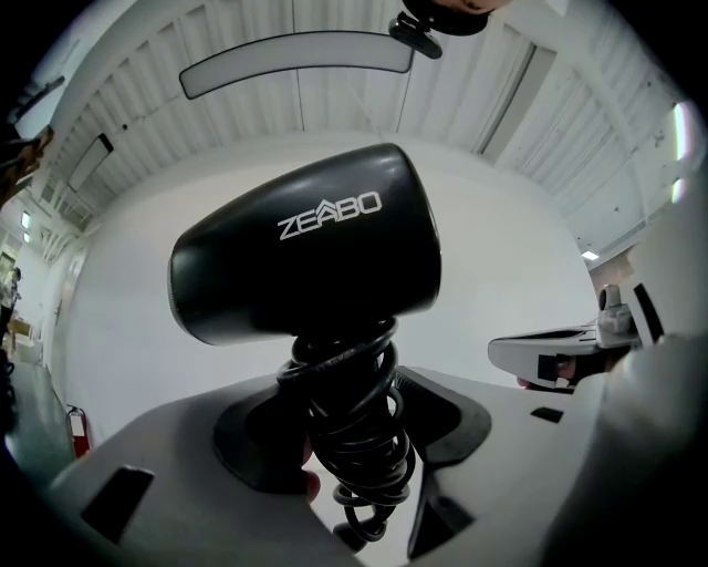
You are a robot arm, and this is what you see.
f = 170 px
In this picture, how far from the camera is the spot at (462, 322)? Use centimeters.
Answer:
49.9
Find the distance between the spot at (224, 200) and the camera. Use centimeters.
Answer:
65.0
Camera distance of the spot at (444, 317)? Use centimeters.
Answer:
50.3
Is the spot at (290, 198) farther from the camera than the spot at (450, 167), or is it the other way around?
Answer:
spot at (450, 167)
